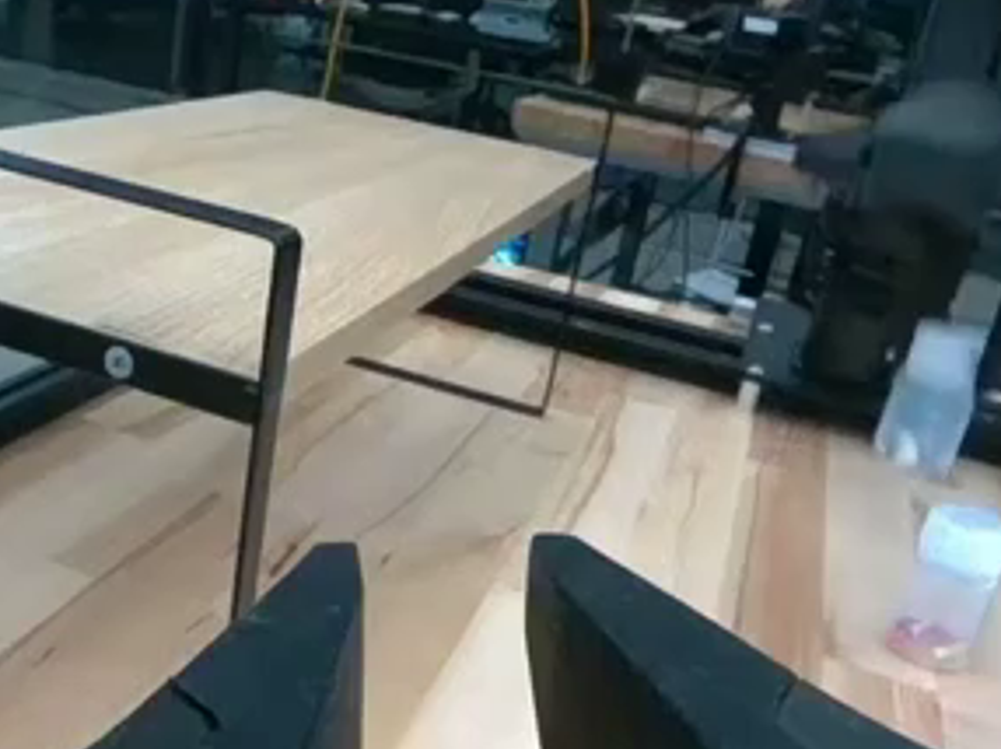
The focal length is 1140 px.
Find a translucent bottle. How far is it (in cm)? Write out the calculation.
Pixel: (936, 383)
Edges: (907, 468), (959, 326)
Apparent size = √((959 - 907)² + (468 - 326)²) = 151 px
Physical size ≈ 7.1 cm
Depth = focal length · physical size / apparent size = 1140 · 7.1 / 151 = 53.6 cm
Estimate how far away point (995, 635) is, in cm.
49.2
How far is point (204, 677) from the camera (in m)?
0.08
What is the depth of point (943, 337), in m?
0.49
